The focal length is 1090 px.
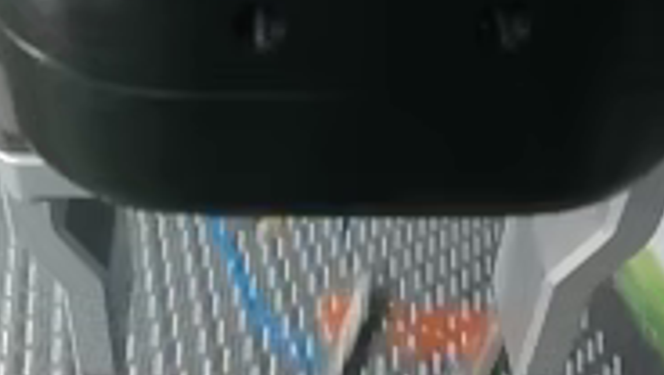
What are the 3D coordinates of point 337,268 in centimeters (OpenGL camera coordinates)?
(0.3, -4.0, -53.8)

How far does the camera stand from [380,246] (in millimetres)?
572

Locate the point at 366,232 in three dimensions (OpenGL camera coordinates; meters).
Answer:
(0.018, -0.024, -0.582)

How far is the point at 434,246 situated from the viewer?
59.1 centimetres

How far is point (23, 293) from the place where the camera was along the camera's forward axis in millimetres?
436

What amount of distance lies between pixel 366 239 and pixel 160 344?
16.8cm

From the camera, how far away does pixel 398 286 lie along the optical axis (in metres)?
0.540

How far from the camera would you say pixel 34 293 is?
1.437ft

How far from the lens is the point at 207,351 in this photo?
0.442 m

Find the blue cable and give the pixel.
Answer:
[258, 297]

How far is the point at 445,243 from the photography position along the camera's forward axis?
601 millimetres

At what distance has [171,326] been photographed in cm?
45.1
